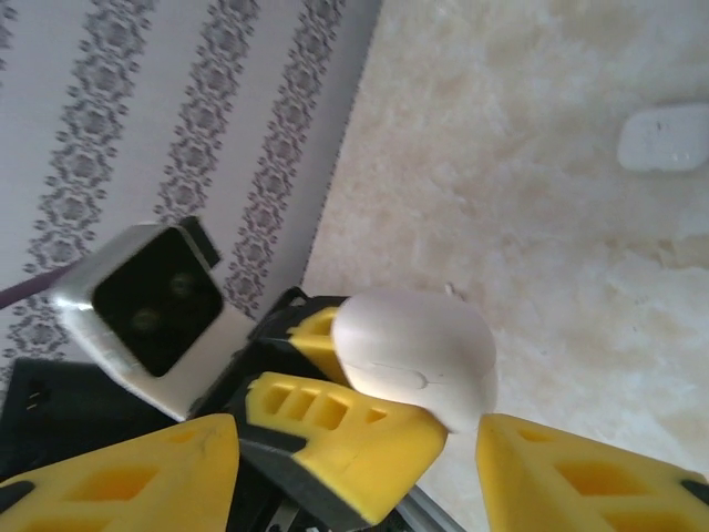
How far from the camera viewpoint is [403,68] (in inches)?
24.15

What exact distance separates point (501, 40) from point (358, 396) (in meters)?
0.476

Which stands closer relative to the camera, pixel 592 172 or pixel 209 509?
pixel 209 509

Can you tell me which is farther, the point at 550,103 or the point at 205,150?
the point at 205,150

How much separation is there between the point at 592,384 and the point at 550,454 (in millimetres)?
301

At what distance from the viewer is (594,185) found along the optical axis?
0.357m

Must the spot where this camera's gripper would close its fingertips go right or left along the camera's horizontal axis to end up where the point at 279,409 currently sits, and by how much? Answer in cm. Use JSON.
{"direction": "left", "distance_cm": 2.4}

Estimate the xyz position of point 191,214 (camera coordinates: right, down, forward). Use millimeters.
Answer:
(-254, -87, 674)

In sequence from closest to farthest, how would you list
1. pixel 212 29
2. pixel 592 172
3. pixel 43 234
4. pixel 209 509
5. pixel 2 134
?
1. pixel 209 509
2. pixel 592 172
3. pixel 2 134
4. pixel 43 234
5. pixel 212 29

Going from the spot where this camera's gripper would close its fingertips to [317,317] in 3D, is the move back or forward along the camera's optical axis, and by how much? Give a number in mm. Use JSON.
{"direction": "forward", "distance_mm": 74}

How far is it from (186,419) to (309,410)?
2.44 inches

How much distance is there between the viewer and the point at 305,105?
0.737 meters

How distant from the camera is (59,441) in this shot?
18.5 cm

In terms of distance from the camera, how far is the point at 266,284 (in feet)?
2.515

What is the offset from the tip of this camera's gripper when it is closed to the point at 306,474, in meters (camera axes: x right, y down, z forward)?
(-0.015, 0.024, 0.032)

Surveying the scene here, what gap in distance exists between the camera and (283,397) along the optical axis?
146 millimetres

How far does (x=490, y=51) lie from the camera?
1.583ft

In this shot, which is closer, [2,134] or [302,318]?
[302,318]

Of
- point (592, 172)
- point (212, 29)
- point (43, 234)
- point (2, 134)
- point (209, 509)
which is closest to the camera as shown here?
point (209, 509)

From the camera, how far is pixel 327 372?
6.15 inches

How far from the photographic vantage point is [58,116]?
56.0cm

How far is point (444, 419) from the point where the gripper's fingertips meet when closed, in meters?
0.032

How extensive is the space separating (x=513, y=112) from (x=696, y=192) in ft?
0.633

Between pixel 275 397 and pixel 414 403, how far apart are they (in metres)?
0.051

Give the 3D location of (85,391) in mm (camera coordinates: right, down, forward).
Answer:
(-121, 54, 194)

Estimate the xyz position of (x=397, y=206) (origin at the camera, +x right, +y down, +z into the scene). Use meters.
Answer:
(0.054, -0.082, 0.562)

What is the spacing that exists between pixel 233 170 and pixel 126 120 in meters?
0.162
